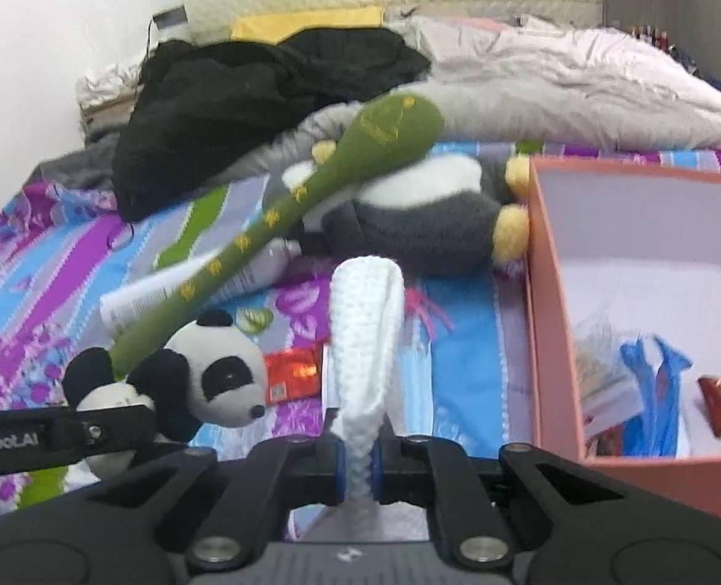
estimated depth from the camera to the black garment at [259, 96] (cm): 64
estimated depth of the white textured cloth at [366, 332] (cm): 14
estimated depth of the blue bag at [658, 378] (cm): 27
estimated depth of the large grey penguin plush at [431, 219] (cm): 41
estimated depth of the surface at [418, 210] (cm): 42
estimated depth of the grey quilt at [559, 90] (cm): 65
